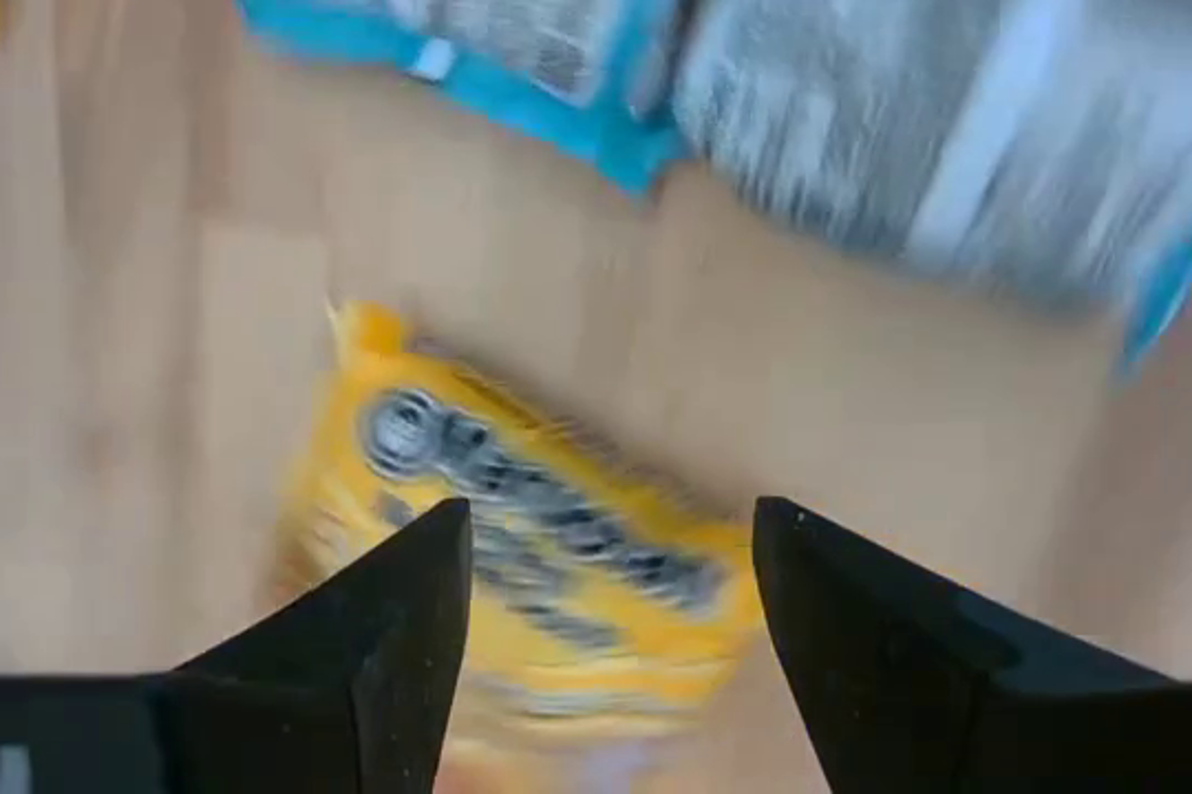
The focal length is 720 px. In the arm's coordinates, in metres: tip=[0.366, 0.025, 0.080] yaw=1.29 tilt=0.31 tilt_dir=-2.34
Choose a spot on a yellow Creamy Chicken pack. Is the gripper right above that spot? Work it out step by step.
Yellow Creamy Chicken pack: at (614, 603)
Spot straight below the gripper: (681, 407)
Gap right in the picture ≈ -0.015 m
Gap up in the picture ≈ -0.056 m
Picture right, in the arm's axes = (cos(yaw), sin(yaw)) = (cos(1.29), sin(1.29)) = (0.277, 0.961)
Picture up, in the arm's axes = (-sin(yaw), cos(yaw)) = (-0.961, 0.277)
Move = gap right * picture right + gap up * picture up = -0.015 * (0.277, 0.961) + (-0.056) * (-0.961, 0.277) = (0.050, -0.030) m
Goal = tip + move = (0.366, 0.025) + (0.050, -0.030) = (0.416, -0.005) m
Distance to move = sqrt(0.050^2 + (-0.030)^2) = 0.058 m
Lined up (within 0.02 m)? 0.058 >= 0.02, so no
